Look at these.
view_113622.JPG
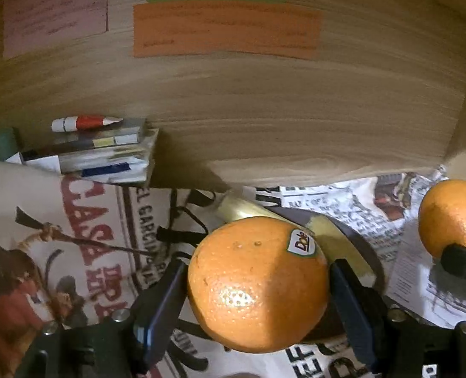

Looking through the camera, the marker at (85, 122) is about 0.251m away.
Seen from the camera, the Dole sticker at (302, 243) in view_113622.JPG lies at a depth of 0.104m.
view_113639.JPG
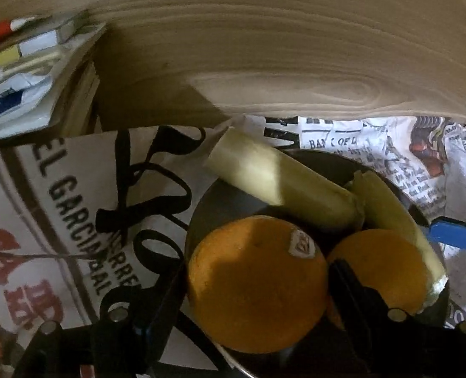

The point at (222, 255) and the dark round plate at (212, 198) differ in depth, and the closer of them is the point at (222, 255).
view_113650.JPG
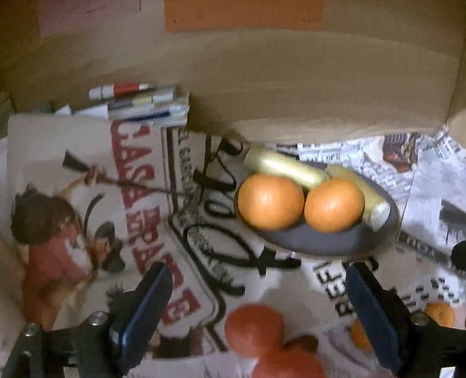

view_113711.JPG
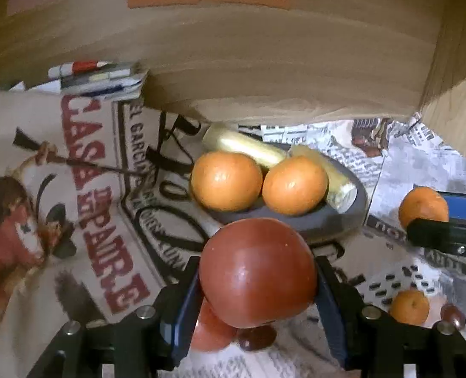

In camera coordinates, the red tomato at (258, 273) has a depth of 0.087m.
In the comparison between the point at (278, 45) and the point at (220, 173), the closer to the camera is the point at (220, 173).
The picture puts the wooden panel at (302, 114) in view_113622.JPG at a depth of 0.310m.
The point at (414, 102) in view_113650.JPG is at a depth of 0.372m.
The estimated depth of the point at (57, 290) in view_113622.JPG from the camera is 0.204m.
